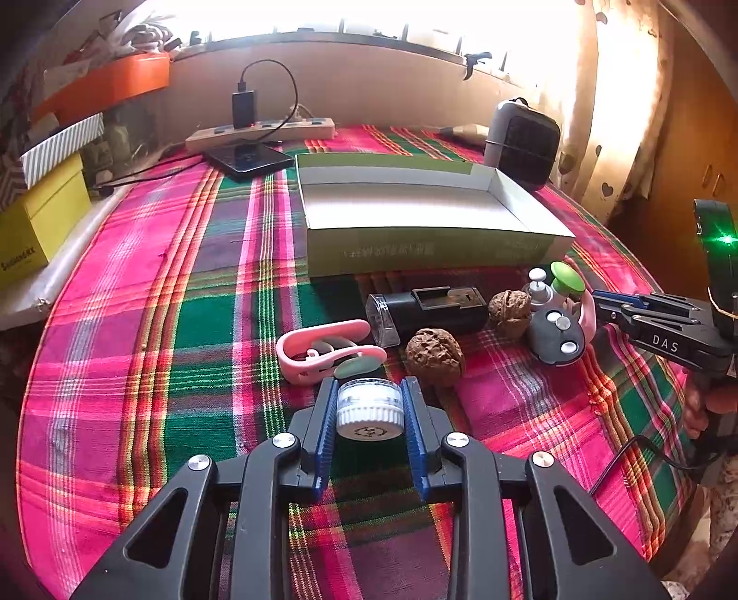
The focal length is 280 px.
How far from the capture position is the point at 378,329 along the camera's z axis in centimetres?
14.0

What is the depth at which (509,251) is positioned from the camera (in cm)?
20.0

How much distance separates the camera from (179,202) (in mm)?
229

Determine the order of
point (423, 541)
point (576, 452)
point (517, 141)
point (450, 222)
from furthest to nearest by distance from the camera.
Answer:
1. point (517, 141)
2. point (450, 222)
3. point (576, 452)
4. point (423, 541)

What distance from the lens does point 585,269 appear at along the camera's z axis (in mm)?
240

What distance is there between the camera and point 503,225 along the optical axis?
0.858 ft

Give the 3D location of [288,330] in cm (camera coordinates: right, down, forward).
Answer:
(-4.4, 0.9, 14.8)

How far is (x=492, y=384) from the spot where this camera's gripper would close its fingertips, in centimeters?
6.7

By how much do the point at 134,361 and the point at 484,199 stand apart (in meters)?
0.36

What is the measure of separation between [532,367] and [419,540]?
0.387 ft

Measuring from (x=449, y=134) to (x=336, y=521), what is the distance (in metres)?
0.65

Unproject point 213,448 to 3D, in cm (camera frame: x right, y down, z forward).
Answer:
(-6.8, 5.9, 10.1)

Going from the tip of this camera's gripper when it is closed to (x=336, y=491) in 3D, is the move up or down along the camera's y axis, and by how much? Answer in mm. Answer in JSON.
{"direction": "down", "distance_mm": 37}

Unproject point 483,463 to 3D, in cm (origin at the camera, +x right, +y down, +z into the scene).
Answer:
(3.1, 4.1, 6.6)

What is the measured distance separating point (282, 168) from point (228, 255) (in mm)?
170

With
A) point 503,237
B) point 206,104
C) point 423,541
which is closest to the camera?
point 423,541

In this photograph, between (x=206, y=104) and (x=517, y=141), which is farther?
(x=206, y=104)

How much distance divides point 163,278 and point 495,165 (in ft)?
1.37

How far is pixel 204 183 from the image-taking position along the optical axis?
260 millimetres

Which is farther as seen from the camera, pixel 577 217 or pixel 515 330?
pixel 577 217

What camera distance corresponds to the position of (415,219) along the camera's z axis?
23.8 cm

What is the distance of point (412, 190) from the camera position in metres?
0.28

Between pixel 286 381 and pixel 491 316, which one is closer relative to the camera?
pixel 286 381

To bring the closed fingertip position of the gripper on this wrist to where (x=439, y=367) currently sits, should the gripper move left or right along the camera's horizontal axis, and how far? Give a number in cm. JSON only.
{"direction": "right", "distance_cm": 3.1}

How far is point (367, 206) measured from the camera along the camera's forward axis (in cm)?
24.2

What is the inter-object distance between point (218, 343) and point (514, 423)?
16.1cm

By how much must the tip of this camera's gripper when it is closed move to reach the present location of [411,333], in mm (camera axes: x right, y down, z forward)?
(21, -25, 9)
